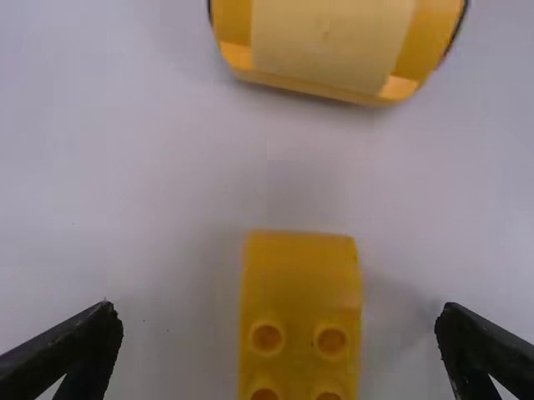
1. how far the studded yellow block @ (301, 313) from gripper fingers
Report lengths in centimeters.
1.7 cm
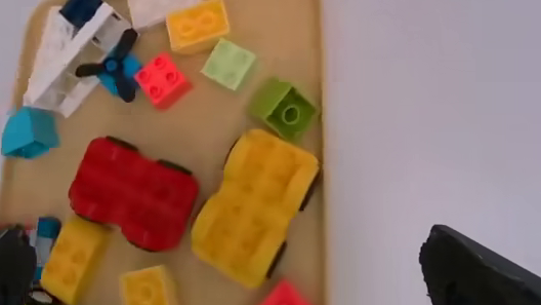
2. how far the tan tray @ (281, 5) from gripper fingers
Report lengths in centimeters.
25.5 cm
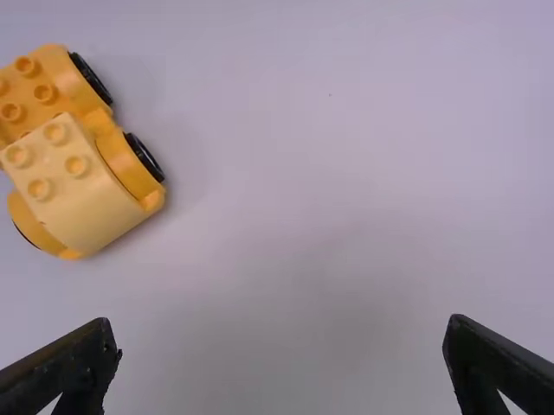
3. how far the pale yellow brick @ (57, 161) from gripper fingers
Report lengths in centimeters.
10.9 cm
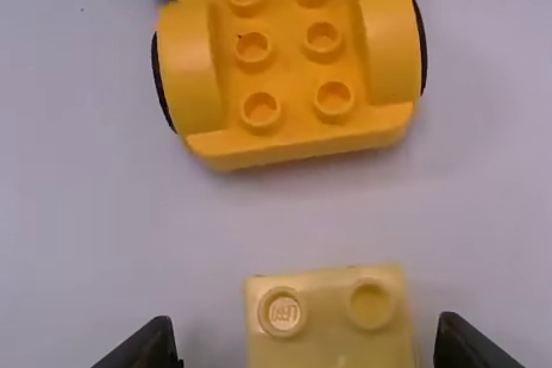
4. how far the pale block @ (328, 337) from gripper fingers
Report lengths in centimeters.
0.7 cm
